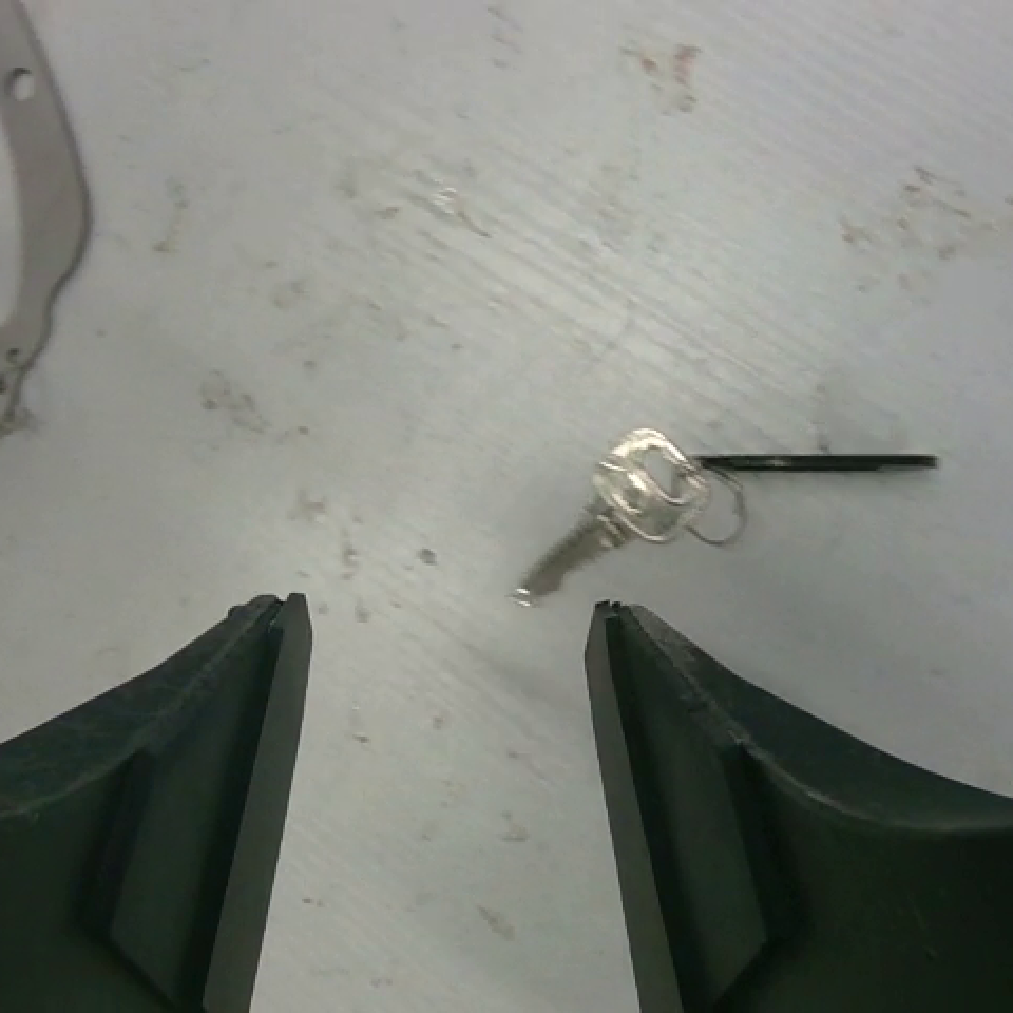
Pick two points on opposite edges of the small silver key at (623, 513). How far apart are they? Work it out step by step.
True size ≈ 5.0 cm
Opposite edges: (536, 602), (683, 454)
Apparent size = √((683 − 536)² + (602 − 454)²) = 209 px
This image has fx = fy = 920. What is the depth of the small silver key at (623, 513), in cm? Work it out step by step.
Depth = focal length × true size ÷ apparent size = 920 × 5.0 ÷ 209 = 22.0 cm
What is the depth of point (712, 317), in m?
0.211
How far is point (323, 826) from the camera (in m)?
0.238
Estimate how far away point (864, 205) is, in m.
0.203
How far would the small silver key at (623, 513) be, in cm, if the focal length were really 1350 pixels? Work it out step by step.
Depth = focal length × true size ÷ apparent size = 1350 × 5.0 ÷ 209 = 32.3 cm
